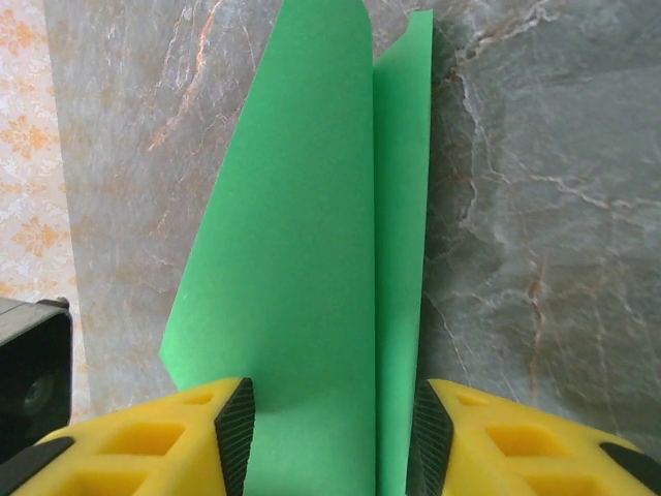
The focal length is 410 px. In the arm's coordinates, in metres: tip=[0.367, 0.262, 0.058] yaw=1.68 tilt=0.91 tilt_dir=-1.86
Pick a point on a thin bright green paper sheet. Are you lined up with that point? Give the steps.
Thin bright green paper sheet: pixel (276, 304)
Going straight down, the gripper lands at: (420, 360)
Gap right in the image ≈ -0.018 m
Gap up in the image ≈ 0.020 m
Image right, in the arm's axes = (cos(yaw), sin(yaw)) = (cos(1.68), sin(1.68)) = (-0.109, 0.994)
Image up, in the arm's axes = (-sin(yaw), cos(yaw)) = (-0.994, -0.109)
Move = gap right × image right + gap up × image up = -0.018 × (-0.109, 0.994) + 0.020 × (-0.994, -0.109) = (-0.018, -0.020) m
Target = tip + move = (0.367, 0.262) + (-0.018, -0.020) = (0.349, 0.242) m
Distance to move = √((-0.018)² + (-0.020)²) = 0.027 m
Lined up (within 0.02 m)? 0.027 ≥ 0.02, so no
